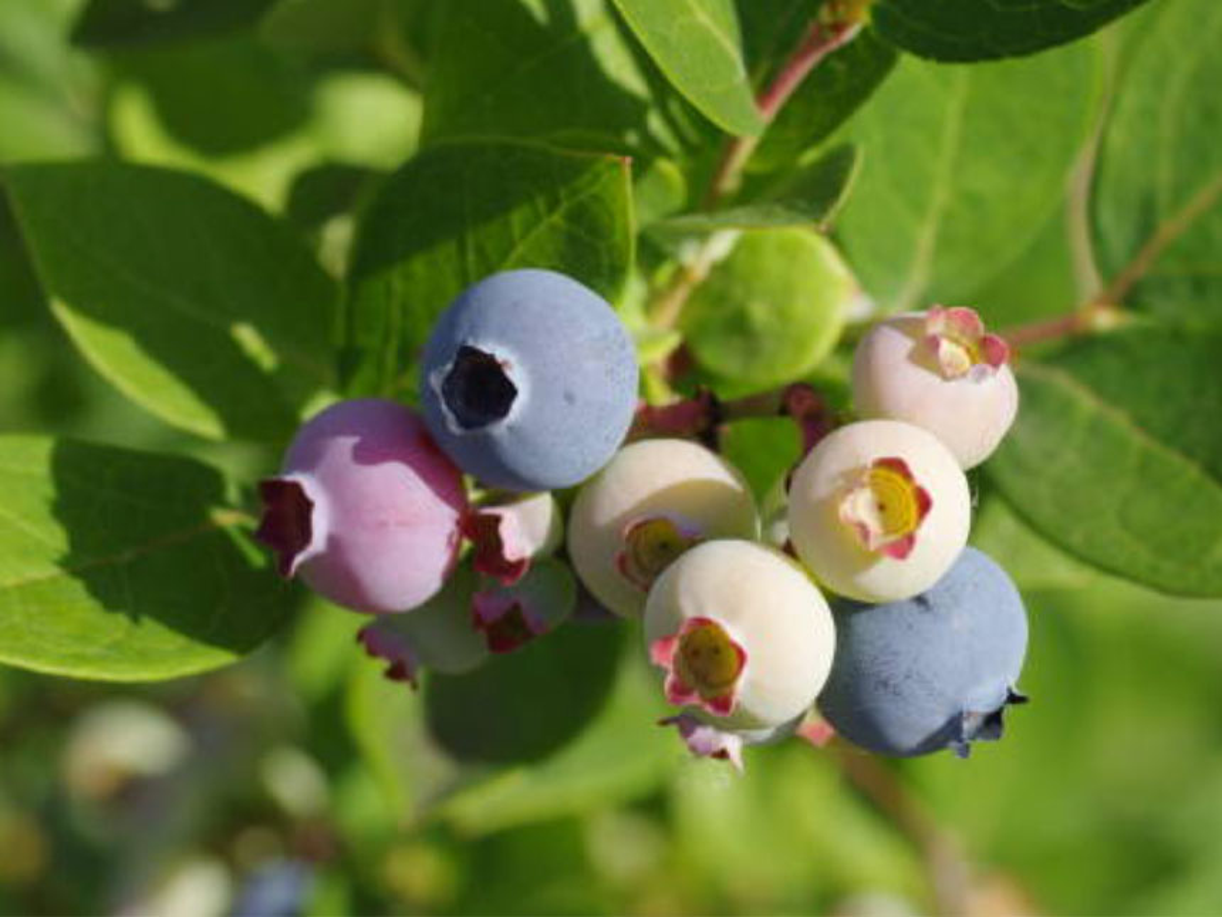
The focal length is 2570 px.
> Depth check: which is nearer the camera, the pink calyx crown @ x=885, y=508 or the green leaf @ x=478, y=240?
The pink calyx crown is closest.
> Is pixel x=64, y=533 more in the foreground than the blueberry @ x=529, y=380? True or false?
False
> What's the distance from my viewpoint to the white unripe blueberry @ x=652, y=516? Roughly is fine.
It's 17 cm away.
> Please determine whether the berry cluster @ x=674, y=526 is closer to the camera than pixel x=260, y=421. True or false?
True
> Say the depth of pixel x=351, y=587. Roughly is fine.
The depth is 17 cm.
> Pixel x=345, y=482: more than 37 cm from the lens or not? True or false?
False
